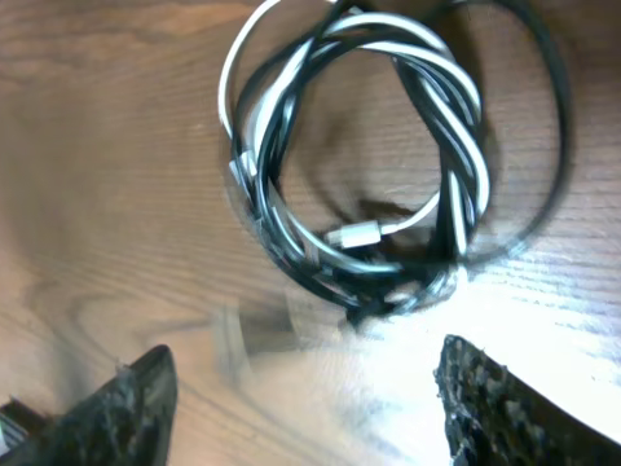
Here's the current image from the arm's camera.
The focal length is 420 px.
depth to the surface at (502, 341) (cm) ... 18.3
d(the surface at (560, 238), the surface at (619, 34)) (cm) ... 7.1
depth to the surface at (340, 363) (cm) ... 23.5
